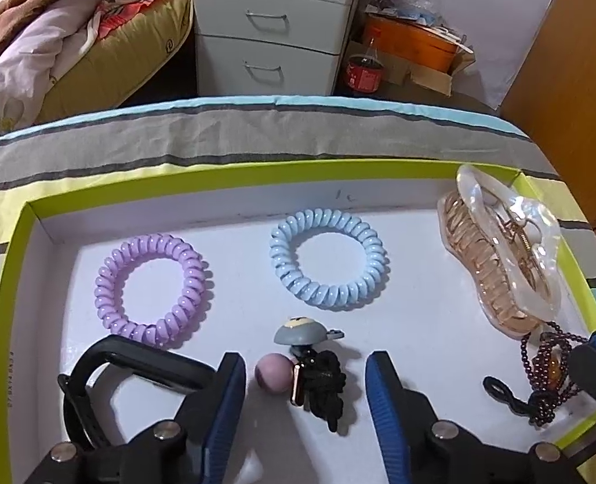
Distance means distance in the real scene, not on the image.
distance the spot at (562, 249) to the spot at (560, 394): 81 millimeters
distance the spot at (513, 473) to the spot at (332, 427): 74 millimeters
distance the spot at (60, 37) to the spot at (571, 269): 763 millimeters
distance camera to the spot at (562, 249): 162 millimeters
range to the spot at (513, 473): 58 millimeters
